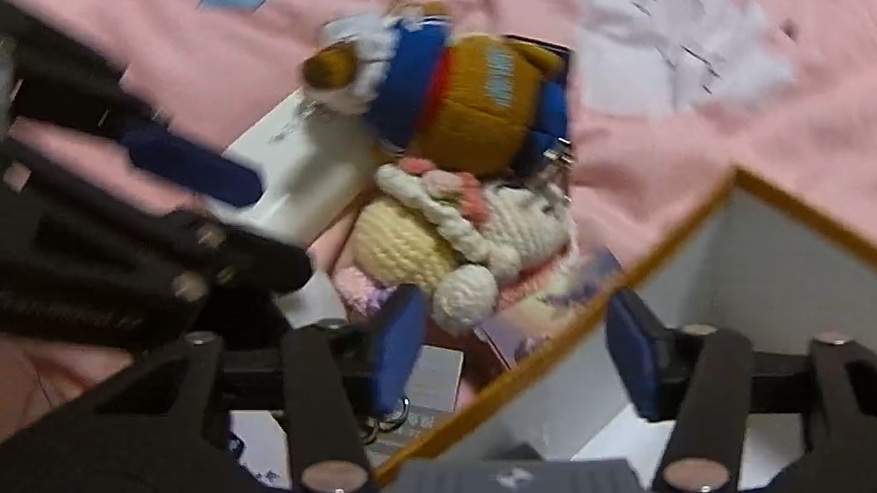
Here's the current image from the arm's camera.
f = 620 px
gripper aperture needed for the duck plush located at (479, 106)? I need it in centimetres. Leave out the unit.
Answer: 6
